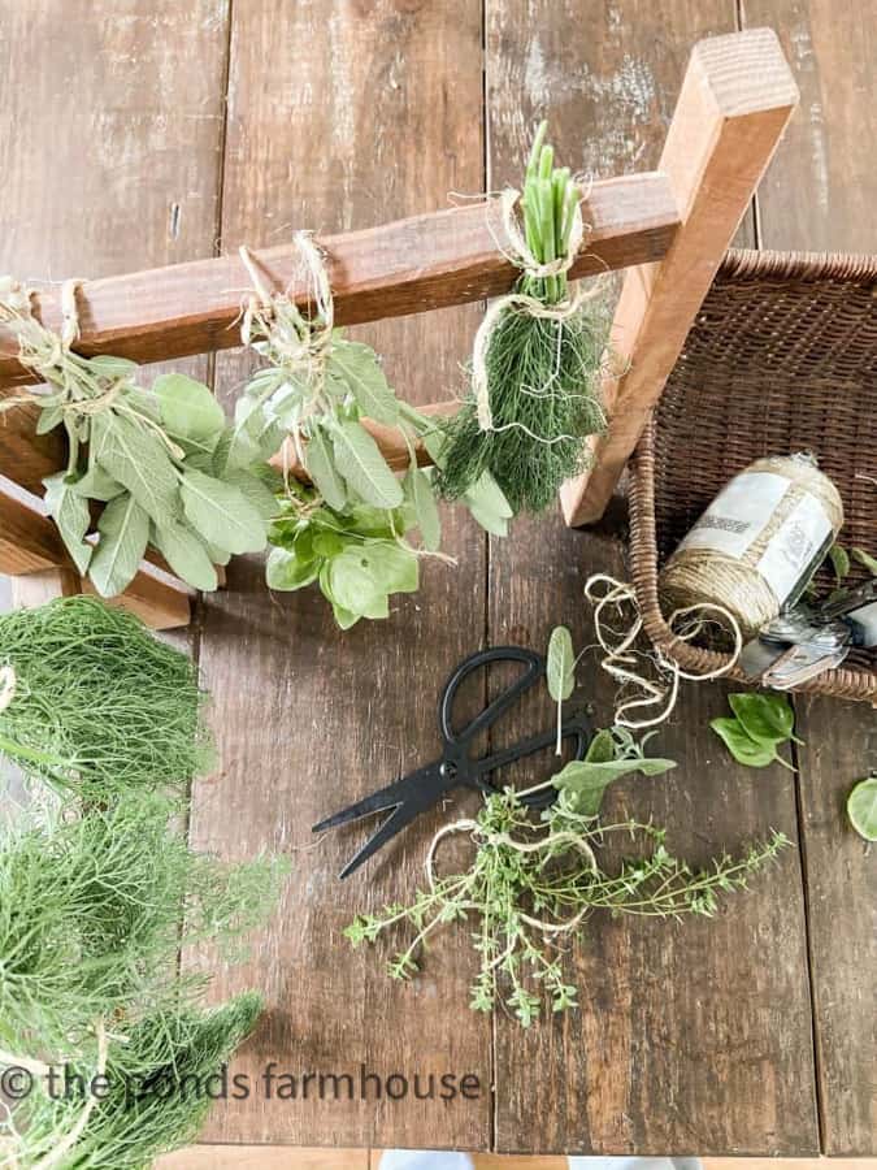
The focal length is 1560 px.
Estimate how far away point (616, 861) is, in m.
0.855
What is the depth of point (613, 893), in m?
0.834
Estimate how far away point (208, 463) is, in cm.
68.2
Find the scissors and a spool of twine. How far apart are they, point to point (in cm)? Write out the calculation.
Scissors: pixel (461, 755), depth ≈ 86.0 cm
Spool of twine: pixel (754, 536), depth ≈ 83.9 cm
Difference in the image plane ≈ 19.8 cm
Depth difference = 86.0 - 83.9 = 2.1 cm
Total distance = √(difference in the image plane² + depth difference²) = √(19.8² + 2.1²) = 19.9 cm
